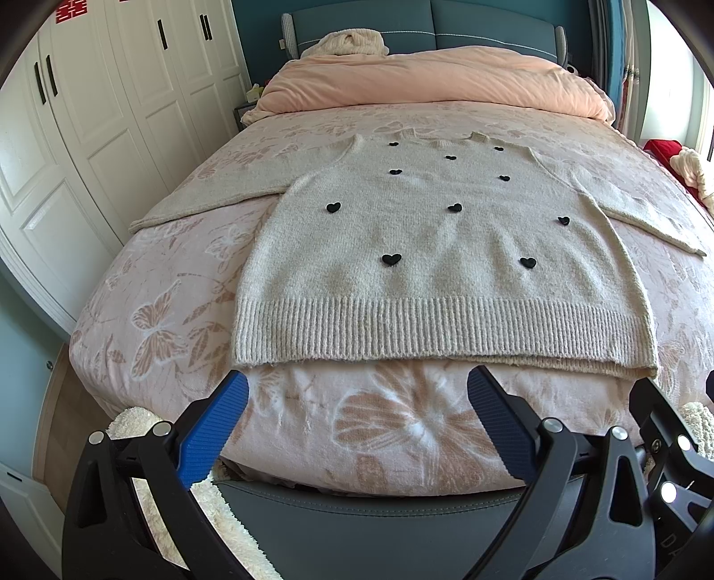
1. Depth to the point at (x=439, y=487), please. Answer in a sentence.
That's 16.8 centimeters.
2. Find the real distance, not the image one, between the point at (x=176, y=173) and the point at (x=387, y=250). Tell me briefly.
Roughly 142.1 centimeters in a straight line.
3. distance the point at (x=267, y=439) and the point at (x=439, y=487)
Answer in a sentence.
I get 14.4 centimeters.
